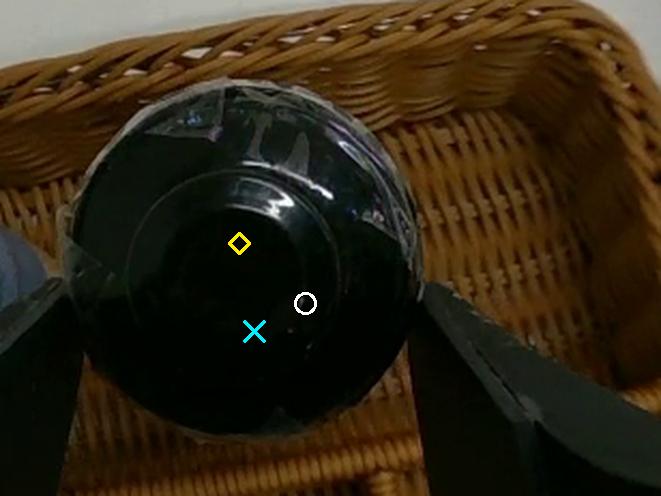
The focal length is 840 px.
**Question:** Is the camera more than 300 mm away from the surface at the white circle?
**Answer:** no

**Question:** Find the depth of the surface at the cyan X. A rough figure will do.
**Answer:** 119 mm

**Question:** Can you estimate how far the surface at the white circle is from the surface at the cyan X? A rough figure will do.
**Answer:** 8 mm

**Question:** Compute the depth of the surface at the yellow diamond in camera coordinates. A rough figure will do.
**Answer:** 115 mm

